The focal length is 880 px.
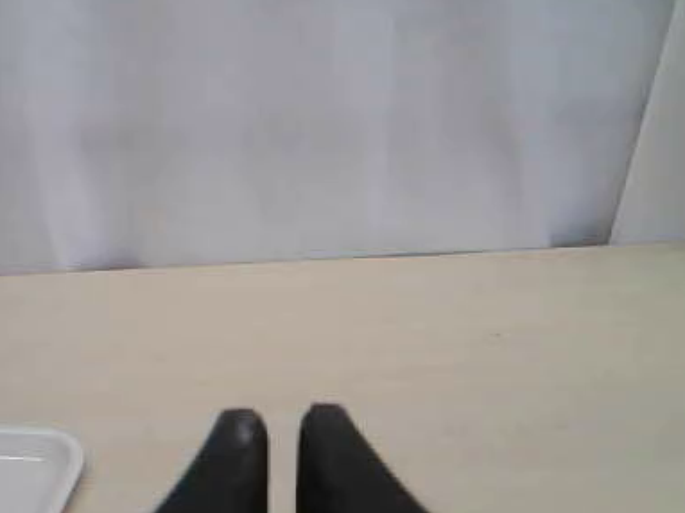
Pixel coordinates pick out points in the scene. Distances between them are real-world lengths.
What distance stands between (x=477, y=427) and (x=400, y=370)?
0.076 metres

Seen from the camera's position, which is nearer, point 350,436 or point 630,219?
point 350,436

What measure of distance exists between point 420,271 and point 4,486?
0.386 m

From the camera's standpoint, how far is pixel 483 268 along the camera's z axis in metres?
0.746

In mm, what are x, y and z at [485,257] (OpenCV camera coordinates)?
(120, 1, 769)

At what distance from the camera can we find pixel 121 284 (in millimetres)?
704

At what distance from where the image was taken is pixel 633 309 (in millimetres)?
683

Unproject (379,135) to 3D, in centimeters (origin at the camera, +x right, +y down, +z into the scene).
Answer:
(2.9, -9.6, 71.2)

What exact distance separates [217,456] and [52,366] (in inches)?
20.50

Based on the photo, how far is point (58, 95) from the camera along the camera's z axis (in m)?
0.660

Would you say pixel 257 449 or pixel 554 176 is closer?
pixel 257 449

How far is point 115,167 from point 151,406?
23.2 cm

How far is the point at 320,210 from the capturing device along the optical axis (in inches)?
28.97

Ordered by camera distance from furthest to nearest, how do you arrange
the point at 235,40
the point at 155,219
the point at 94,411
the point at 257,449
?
1. the point at 155,219
2. the point at 235,40
3. the point at 94,411
4. the point at 257,449

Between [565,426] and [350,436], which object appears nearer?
[350,436]

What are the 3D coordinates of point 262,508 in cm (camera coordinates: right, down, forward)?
(-0.8, 2.7, 9.4)

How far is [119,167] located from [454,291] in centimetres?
28.3

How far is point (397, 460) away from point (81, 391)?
0.206 metres

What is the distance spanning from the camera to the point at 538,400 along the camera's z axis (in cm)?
56.2

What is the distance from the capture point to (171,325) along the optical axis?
64.1 cm

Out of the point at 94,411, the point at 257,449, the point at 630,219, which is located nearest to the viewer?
the point at 257,449

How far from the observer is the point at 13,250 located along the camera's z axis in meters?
0.715

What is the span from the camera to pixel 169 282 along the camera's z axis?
70.9 centimetres
